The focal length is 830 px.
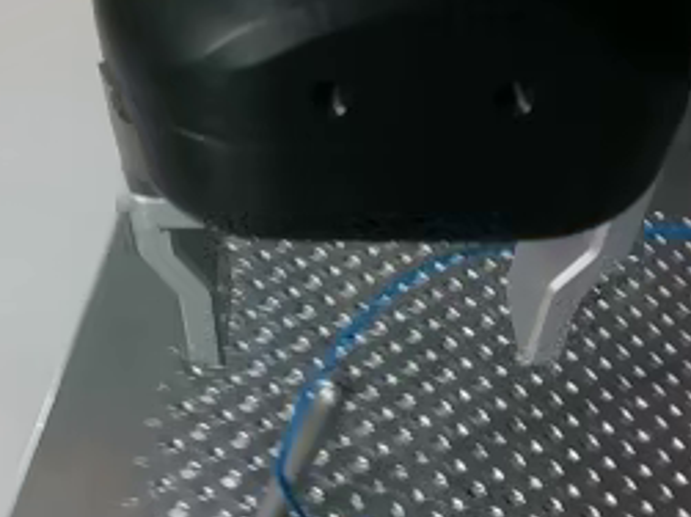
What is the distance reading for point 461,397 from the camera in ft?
1.459

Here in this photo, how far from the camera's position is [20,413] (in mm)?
384

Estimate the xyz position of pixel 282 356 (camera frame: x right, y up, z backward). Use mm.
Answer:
(-33, -51, -433)

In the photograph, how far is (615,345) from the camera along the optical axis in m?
0.483

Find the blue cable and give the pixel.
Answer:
(345, 347)

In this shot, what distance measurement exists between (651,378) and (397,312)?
0.148 m

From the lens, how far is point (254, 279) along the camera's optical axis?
45.3 cm

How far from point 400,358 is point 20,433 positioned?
19.4 centimetres

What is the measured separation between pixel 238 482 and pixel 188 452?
0.091 ft

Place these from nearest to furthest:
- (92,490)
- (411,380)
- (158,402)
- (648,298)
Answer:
1. (92,490)
2. (158,402)
3. (411,380)
4. (648,298)

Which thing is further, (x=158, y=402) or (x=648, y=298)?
(x=648, y=298)

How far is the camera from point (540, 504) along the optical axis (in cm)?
41.7

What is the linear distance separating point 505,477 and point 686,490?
10.0 cm

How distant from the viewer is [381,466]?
0.409 metres

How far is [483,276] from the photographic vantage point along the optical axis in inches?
19.27

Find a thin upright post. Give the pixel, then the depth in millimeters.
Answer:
(298,444), 288 millimeters

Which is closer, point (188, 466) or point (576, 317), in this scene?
point (188, 466)

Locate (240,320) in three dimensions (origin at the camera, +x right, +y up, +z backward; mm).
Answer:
(-55, -33, -437)

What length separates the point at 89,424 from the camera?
38.8 centimetres
